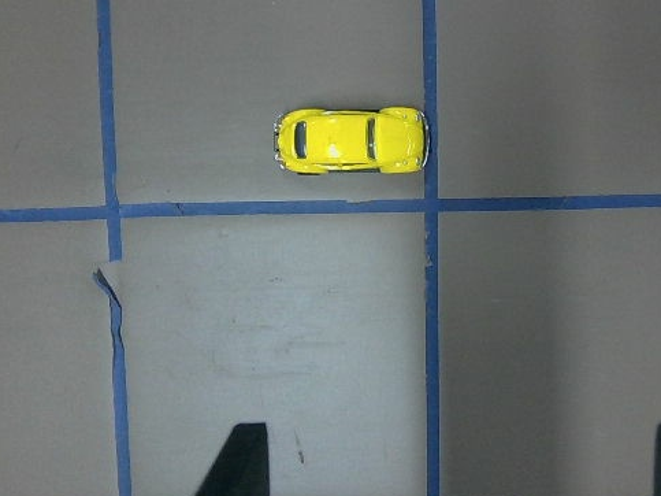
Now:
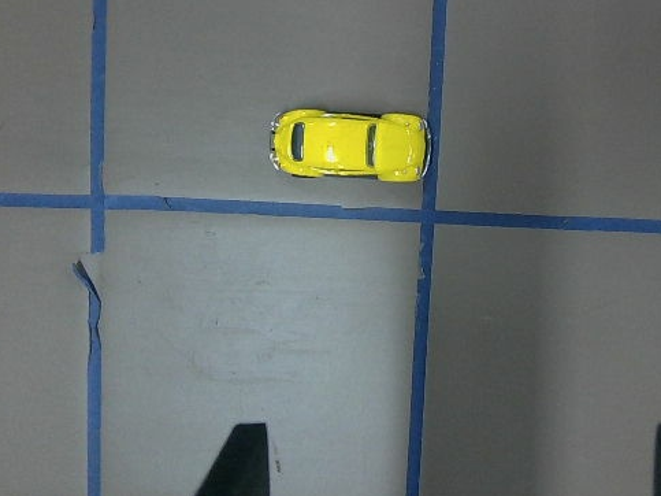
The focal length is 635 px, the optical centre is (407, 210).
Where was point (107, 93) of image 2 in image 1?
[116, 107]
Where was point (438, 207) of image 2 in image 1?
[440, 195]
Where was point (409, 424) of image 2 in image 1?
[426, 408]
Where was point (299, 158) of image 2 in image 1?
[302, 156]
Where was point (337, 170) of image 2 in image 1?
[340, 165]
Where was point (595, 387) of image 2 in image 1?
[606, 361]
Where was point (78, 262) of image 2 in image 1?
[98, 271]
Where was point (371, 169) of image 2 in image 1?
[373, 162]
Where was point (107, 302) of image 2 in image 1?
[127, 307]
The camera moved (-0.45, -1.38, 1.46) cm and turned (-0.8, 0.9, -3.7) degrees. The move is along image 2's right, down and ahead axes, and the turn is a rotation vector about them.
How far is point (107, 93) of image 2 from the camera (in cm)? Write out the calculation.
Same point in image 1: (116, 107)
Lens distortion: small
Corrected for the turn = (116, 107) rotated by (0.8, -0.9, 3.7) degrees = (111, 78)
Parallax in y = 78 − 93 = -15 px
Pixels from centre = 78 − 210 = -132 px
Depth = (focal length × move down − pixels from centre × move ahead) / parallax = (635 × (-1.38) − (-132) × 1.46) / (-15) = (-876.3 − (-192.72)) / (-15) = -683.58 / (-15) = 45.6 cm
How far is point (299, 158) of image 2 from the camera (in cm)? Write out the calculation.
Same point in image 1: (302, 156)
Lens distortion: small
Corrected for the turn = (302, 156) rotated by (0.8, -0.9, 3.7) degrees = (296, 140)
Parallax in y = 140 − 158 = -18 px
Pixels from centre = 140 − 210 = -70 px
Depth = (focal length × move down − pixels from centre × move ahead) / parallax = (635 × (-1.38) − (-70) × 1.46) / (-18) = (-876.3 − (-102.2)) / (-18) = -774.1 / (-18) = 43.0 cm
